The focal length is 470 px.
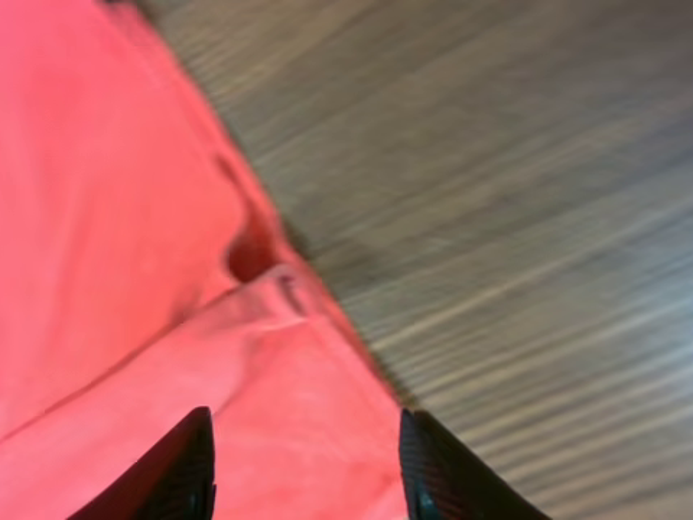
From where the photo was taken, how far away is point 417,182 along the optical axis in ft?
0.62

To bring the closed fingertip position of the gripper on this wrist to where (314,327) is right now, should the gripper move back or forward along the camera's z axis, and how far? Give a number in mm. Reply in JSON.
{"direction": "forward", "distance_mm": 111}

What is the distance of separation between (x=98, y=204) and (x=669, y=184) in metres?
0.24

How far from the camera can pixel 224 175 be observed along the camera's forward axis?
0.662 feet

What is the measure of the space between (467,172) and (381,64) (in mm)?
54

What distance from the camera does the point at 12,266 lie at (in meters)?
0.23

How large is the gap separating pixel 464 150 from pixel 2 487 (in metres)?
0.30

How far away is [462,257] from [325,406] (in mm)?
89

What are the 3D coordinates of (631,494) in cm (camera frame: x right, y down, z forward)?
(11.5, 9.5, 19.5)

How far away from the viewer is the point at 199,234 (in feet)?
0.68

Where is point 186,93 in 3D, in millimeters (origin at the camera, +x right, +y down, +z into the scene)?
(-70, -73, 199)

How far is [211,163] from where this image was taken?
0.663 feet

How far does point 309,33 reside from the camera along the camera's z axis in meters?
0.19

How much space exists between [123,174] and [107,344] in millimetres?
84

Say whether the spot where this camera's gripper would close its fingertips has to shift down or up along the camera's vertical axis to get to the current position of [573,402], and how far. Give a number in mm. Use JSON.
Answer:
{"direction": "down", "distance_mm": 23}

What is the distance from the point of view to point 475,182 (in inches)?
7.34

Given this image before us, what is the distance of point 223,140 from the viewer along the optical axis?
0.655ft

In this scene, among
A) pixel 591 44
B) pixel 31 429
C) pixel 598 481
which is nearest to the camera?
pixel 591 44

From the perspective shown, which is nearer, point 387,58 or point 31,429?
point 387,58

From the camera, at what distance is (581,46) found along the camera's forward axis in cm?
17.4

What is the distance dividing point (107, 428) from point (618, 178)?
0.26 m

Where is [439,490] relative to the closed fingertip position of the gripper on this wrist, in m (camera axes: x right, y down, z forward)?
(0.020, 0.000, -0.024)

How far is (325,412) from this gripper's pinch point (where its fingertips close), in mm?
121

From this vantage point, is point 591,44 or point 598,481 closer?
point 591,44

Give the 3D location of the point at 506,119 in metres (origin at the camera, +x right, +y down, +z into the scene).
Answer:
(0.060, -0.054, 0.181)

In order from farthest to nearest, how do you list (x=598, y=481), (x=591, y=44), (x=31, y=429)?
(x=31, y=429)
(x=598, y=481)
(x=591, y=44)
